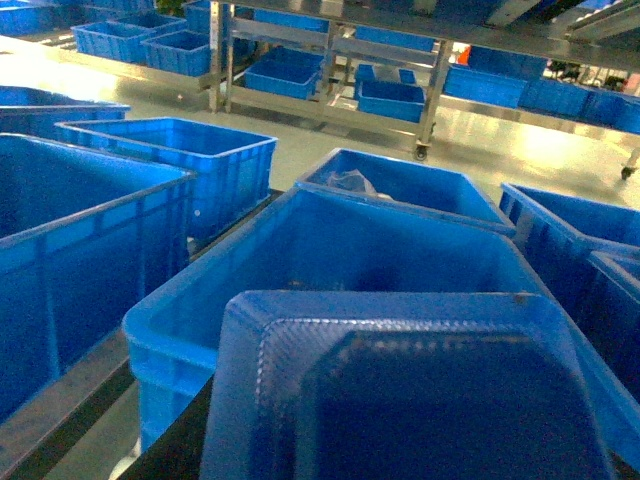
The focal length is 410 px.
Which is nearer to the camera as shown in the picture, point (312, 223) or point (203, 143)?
point (312, 223)

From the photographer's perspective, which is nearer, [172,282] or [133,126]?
[172,282]

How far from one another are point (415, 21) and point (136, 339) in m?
0.853

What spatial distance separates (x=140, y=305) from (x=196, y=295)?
2.13 inches

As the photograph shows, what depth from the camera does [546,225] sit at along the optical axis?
72.4 cm

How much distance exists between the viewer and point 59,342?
37.7 centimetres

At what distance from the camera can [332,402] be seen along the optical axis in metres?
0.061

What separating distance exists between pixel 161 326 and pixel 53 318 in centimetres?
17.4

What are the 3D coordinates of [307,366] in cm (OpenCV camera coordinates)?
(-0.4, 2.0, 6.8)

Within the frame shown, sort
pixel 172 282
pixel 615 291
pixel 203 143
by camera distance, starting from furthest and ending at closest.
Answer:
pixel 203 143 → pixel 615 291 → pixel 172 282

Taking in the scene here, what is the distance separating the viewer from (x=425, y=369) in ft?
0.222

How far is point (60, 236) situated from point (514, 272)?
48.0cm

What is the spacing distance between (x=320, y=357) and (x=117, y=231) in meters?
0.431

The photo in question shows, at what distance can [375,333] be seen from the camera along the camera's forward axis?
72mm

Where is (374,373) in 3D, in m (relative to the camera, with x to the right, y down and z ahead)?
(0.007, 0.020, 0.066)

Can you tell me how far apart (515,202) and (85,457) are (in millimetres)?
879

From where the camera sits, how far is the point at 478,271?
59.9cm

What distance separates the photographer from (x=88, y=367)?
1.291ft

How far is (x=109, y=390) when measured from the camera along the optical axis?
1.270ft

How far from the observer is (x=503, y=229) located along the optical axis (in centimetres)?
60.2

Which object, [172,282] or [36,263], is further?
[36,263]

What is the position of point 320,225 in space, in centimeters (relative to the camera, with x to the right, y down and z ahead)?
(-1.3, -3.7, 63.2)

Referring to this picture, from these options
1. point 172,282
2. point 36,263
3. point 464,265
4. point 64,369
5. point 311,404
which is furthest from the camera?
point 464,265
